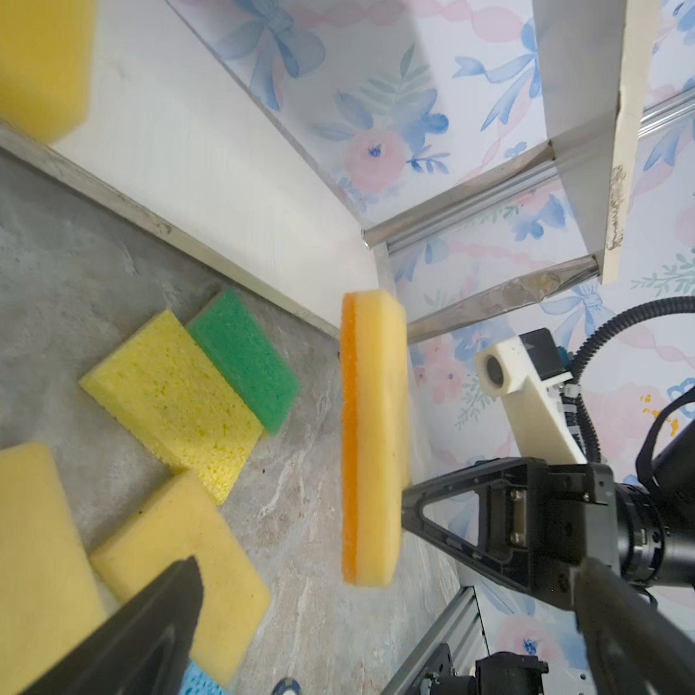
| shift to point the jaws at the bright yellow sponge at (x=11, y=54) | Left by 15.6cm; up by 12.1cm |
| the pale yellow sponge at (x=158, y=384) lateral side vs the fingertips | Left |
| TCP line-up move for the coarse yellow foam sponge at (x=374, y=317) | Left by 0.3cm; up by 2.7cm |
| the green sponge at (x=227, y=334) left-right relation to gripper | Left |
